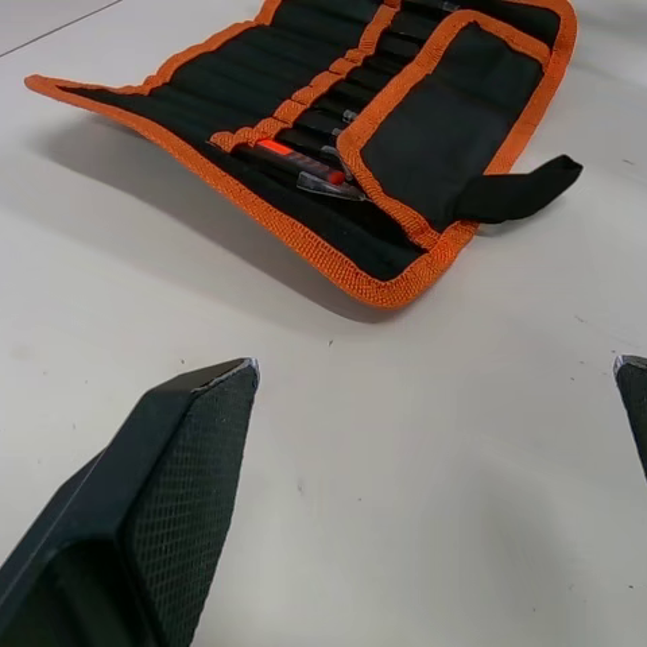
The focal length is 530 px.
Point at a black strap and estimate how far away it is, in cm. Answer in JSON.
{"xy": [494, 198], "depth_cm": 19.9}
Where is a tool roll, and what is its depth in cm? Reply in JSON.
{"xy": [364, 124], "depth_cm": 21.4}
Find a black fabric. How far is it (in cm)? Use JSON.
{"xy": [440, 138], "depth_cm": 22.0}
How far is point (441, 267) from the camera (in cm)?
17.8
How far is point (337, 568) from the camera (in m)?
0.128
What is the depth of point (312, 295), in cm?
18.8
